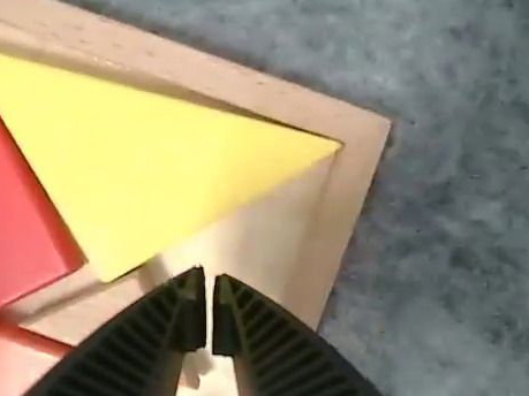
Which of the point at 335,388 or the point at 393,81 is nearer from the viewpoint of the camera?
the point at 335,388

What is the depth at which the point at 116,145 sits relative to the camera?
0.417ft

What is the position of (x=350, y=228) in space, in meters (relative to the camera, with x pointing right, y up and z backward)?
(0.022, -0.008, -0.132)

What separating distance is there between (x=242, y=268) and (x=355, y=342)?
3.7cm

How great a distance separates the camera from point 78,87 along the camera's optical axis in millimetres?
126

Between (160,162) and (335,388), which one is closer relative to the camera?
(335,388)

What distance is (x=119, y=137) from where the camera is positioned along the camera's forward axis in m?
0.127

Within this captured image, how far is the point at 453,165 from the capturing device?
0.139 m

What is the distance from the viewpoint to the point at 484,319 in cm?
14.3

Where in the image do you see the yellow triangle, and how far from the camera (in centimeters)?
(144, 173), 12.8 centimeters

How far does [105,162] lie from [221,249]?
37 millimetres

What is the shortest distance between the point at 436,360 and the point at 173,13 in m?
0.115

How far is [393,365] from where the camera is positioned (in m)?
0.145

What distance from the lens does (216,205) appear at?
5.09 inches

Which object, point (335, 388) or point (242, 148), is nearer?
point (335, 388)

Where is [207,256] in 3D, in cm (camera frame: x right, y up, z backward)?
(-1.5, -1.5, -13.6)

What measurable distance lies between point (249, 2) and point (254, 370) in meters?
0.090

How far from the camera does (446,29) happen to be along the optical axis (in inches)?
5.36
